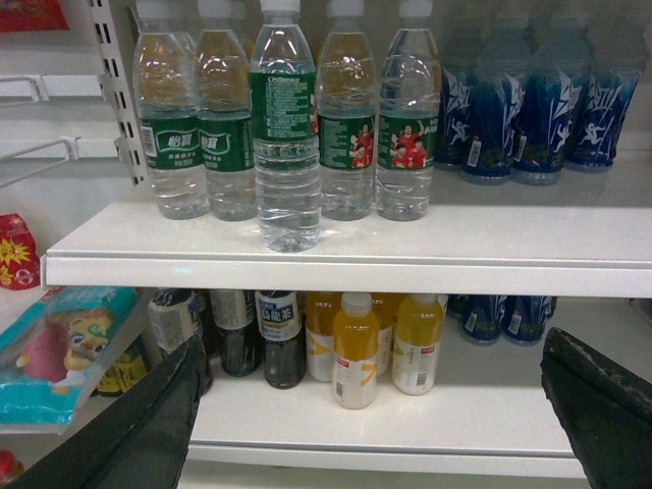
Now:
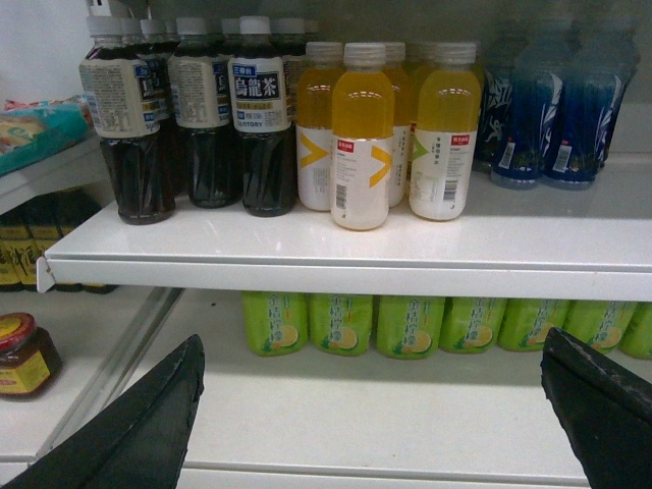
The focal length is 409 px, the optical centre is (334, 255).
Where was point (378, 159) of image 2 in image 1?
[366, 371]
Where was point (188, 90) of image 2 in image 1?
[226, 309]
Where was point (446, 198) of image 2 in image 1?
[418, 384]
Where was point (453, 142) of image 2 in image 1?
[422, 352]
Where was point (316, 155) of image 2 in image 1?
[321, 352]
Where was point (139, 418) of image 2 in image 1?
on the gripper
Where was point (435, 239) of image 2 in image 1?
[409, 420]
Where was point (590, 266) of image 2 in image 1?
[518, 453]
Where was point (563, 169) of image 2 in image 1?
[515, 332]
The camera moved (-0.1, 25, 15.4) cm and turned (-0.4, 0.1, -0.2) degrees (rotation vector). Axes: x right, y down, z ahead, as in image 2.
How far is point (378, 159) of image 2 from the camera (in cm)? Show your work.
Same point in image 1: (366, 371)
Lens distortion: small
With the camera's turn undone = (366, 371) rotated by (0.4, -0.1, 0.2) degrees = (365, 368)
Disparity in y = 368 − 159 = 209 px
Pixels from centre = 368 − 255 = 113 px
Depth = (focal length × move down − pixels from centre × move ahead) ÷ disparity = (409 × 25 − 113 × 15.4) ÷ 209 = (10225 − 1740.2) ÷ 209 = 8484.8 ÷ 209 = 40.6 cm
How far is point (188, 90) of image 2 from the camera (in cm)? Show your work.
Same point in image 1: (226, 309)
Lens distortion: small
With the camera's turn undone = (226, 309) rotated by (0.4, -0.1, 0.2) degrees = (225, 306)
Disparity in y = 306 − 90 = 216 px
Pixels from centre = 306 − 255 = 51 px
Depth = (focal length × move down − pixels from centre × move ahead) ÷ disparity = (409 × 25 − 51 × 15.4) ÷ 216 = (10225 − 785.4) ÷ 216 = 9439.6 ÷ 216 = 43.7 cm
